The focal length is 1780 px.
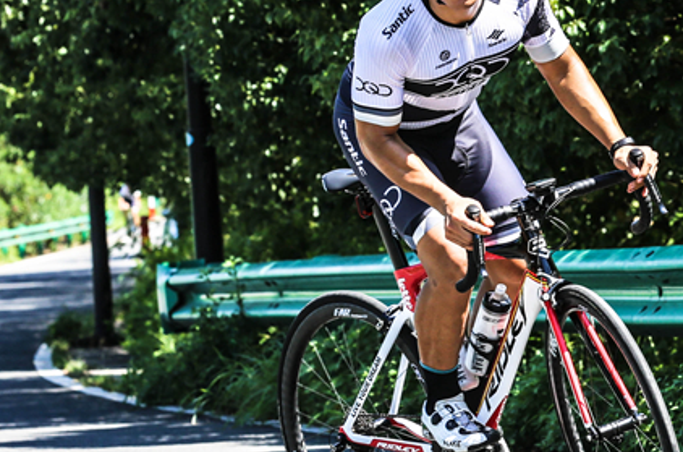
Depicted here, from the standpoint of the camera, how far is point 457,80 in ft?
18.7

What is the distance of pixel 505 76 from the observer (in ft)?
37.8

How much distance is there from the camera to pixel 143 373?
549 inches

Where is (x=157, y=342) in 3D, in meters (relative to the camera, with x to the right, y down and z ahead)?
(-1.65, 1.05, 16.12)

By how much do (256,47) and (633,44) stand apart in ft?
14.5

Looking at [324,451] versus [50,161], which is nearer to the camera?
[324,451]

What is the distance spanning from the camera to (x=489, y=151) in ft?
19.5

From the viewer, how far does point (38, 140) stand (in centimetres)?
2353

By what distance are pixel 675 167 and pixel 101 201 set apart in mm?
14831

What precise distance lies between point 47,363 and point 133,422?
7924 mm

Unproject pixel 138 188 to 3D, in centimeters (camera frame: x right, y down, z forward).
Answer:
(-266, -49, 2350)

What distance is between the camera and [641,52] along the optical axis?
38.0 ft

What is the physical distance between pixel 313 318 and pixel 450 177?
3.49 feet

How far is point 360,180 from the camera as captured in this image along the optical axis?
6223 mm

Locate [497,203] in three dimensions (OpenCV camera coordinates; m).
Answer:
(0.52, -0.08, 5.89)

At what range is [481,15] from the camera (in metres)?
5.67

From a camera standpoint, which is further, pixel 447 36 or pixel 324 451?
pixel 324 451

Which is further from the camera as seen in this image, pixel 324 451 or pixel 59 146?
pixel 59 146

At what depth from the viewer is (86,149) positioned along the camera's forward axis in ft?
71.4

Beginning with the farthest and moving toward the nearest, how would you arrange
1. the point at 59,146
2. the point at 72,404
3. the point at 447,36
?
1. the point at 59,146
2. the point at 72,404
3. the point at 447,36

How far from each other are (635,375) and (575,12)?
6.37m

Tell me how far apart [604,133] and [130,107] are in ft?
46.9

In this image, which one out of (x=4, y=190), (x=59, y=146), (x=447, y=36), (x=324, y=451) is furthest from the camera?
(x=4, y=190)
